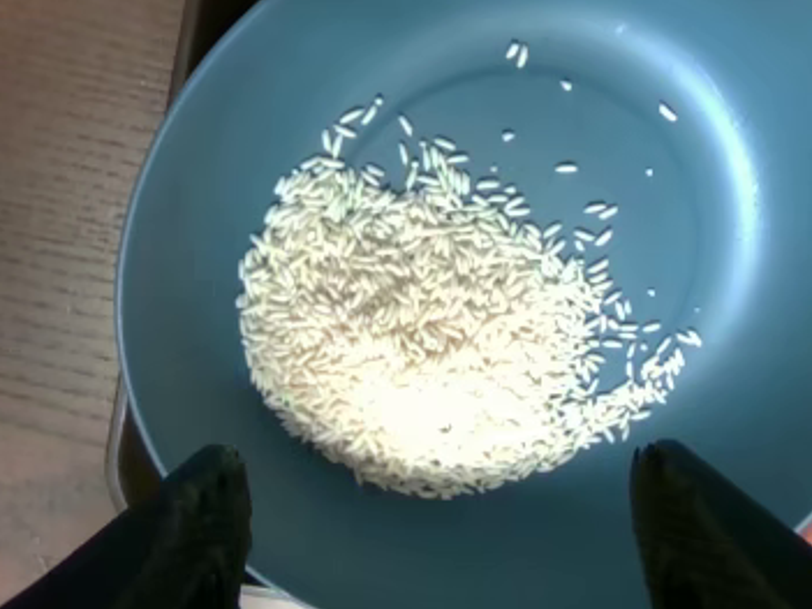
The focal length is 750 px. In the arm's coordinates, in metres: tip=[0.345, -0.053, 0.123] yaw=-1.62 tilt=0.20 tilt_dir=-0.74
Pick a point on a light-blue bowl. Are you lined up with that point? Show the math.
Light-blue bowl: at (660, 8)
Spot straight below the gripper: (382, 201)
Gap right in the image ≈ 0.070 m
Gap up in the image ≈ 0.055 m
Image right, in the arm's axes = (cos(yaw), sin(yaw)) = (cos(-1.62), sin(-1.62)) = (-0.049, -0.999)
Image up, in the arm's axes = (-sin(yaw), cos(yaw)) = (0.999, -0.049)
Move = gap right * image right + gap up * image up = 0.070 * (-0.049, -0.999) + 0.055 * (0.999, -0.049) = (0.052, -0.073) m
New position = tip + move = (0.345, -0.053) + (0.052, -0.073) = (0.397, -0.126) m
Length of the move = sqrt(0.052^2 + (-0.073)^2) = 0.090 m
Lined up (within 0.02 m)? 0.090 >= 0.02, so no
